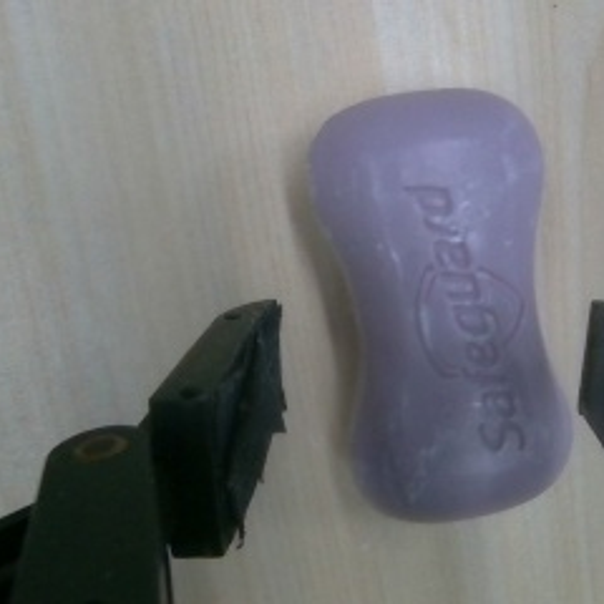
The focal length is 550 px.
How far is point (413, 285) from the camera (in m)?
0.111
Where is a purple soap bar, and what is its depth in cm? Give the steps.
Location: (424, 157)
Opposite edges: (415, 95), (475, 513)
Size in pixels = √((475 - 415)² + (513 - 95)²) = 422 px
Real size ≈ 8.8 cm
Distance from the camera = focal length × real size / size in pixels = 550 × 8.8 / 422 = 11.5 cm
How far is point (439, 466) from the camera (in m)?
0.112
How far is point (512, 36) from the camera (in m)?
0.139
